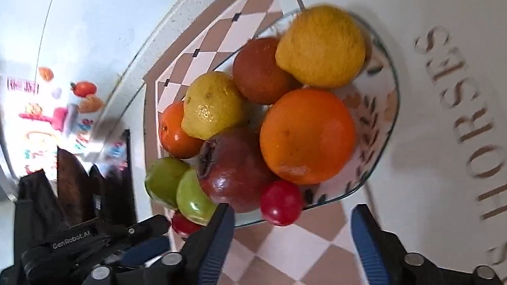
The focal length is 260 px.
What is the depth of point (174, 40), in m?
0.37
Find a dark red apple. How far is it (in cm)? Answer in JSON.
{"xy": [234, 175], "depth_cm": 17.2}
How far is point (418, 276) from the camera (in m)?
0.07
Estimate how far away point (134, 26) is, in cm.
31.9
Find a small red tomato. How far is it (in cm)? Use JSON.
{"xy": [283, 203], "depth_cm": 16.4}
